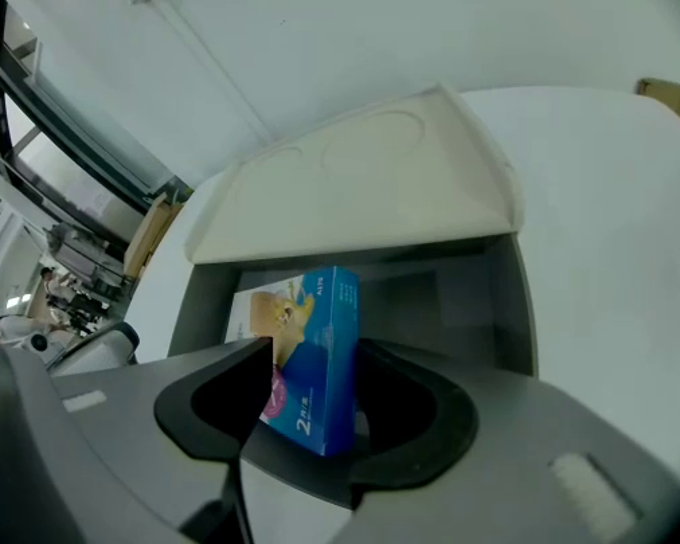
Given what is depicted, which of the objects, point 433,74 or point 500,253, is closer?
point 500,253

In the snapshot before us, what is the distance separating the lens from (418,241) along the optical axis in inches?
3.51

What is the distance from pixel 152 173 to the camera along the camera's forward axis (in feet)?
2.950

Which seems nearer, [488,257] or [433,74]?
[488,257]

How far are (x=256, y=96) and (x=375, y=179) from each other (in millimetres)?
442

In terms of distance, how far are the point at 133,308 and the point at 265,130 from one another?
0.574 metres

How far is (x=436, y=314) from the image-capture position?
129mm

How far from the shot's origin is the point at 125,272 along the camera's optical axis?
445 mm

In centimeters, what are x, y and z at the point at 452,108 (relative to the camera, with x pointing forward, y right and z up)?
(10.7, 8.3, 11.0)

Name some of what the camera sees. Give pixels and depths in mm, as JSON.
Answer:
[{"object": "bandage box", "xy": [319, 359], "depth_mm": 89}]

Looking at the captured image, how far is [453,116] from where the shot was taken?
0.345ft

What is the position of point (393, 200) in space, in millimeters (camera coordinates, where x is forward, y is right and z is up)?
(101, 29, 37)

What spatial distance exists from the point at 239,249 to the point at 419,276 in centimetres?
13.1

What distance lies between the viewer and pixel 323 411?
0.079 meters

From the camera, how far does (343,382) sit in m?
0.088

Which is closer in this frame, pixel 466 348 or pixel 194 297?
pixel 466 348

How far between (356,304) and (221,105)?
545 millimetres

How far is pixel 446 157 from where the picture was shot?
3.82 inches
